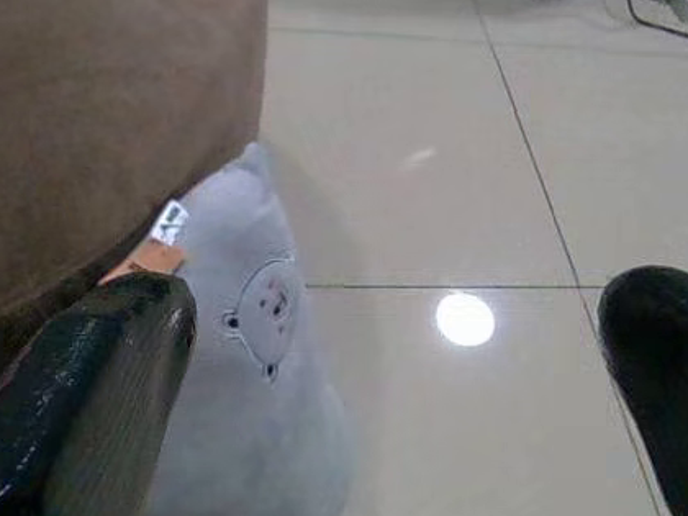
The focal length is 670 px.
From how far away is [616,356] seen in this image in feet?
0.333

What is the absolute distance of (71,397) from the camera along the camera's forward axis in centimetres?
6.7

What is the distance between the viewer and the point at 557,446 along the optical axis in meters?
0.806

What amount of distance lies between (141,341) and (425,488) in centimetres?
72.5

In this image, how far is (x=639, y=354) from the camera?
94 millimetres

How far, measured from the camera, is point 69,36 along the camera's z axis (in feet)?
1.648

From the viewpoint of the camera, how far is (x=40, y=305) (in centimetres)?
43.8

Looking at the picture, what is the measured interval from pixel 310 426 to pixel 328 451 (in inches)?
2.45

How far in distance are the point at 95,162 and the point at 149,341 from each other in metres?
0.410

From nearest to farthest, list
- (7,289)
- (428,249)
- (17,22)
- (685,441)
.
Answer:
(685,441), (7,289), (17,22), (428,249)

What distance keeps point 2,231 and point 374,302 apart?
0.535m

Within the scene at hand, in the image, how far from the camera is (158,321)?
9.1cm

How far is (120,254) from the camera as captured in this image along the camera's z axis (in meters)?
0.465

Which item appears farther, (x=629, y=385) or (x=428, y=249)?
(x=428, y=249)

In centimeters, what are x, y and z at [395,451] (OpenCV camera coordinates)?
(6.0, 22.0, 77.6)

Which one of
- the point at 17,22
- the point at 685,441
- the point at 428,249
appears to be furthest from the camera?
the point at 428,249

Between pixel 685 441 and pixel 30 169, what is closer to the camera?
pixel 685 441

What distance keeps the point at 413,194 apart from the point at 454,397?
0.324m

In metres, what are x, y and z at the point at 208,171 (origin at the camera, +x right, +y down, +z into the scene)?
(-0.108, -0.070, 0.538)

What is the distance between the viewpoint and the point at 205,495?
0.458m

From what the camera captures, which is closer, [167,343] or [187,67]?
[167,343]

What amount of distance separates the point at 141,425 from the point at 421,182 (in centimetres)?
96.0

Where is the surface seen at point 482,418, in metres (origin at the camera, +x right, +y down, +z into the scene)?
(0.167, 0.192, 0.814)
